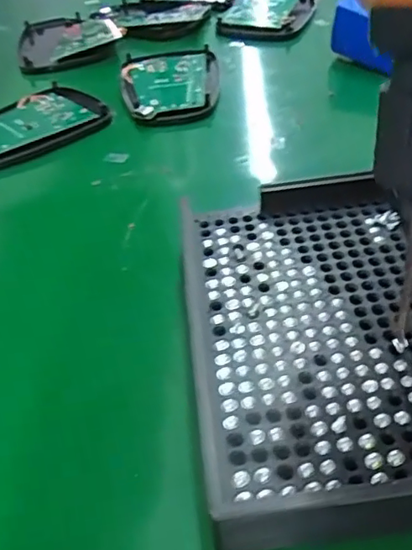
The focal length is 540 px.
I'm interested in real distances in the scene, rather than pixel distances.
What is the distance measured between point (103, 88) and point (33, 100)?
7.1 cm

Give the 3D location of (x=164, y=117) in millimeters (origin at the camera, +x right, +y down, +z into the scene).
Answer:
(-24, -91, 325)

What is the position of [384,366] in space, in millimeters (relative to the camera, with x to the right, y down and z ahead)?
(55, 28, 163)

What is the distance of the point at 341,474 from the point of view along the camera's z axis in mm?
139

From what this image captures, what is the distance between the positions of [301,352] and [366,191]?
8.9 centimetres

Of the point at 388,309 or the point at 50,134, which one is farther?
the point at 50,134

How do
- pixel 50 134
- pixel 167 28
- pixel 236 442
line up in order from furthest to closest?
pixel 167 28 > pixel 50 134 > pixel 236 442

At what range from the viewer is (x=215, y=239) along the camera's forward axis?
0.713 feet

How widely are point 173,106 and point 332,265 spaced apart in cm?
17.4

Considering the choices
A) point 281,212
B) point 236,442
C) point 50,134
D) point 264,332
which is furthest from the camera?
point 50,134

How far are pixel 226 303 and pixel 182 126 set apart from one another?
6.61 inches

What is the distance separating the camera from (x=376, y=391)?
6.18 inches

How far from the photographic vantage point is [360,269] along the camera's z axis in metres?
0.196

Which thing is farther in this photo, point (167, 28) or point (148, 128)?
point (167, 28)

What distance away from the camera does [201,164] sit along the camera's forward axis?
0.351 meters

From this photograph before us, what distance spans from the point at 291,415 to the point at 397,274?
0.234 feet

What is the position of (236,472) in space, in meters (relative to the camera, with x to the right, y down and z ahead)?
(0.008, 0.053, 0.142)

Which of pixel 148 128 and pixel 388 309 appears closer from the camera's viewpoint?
pixel 388 309

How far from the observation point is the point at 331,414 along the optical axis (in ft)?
0.501

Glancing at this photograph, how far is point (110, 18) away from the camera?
0.463 meters

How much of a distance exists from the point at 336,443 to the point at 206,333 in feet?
0.187

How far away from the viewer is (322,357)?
0.553ft

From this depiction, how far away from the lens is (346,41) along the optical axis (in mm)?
362
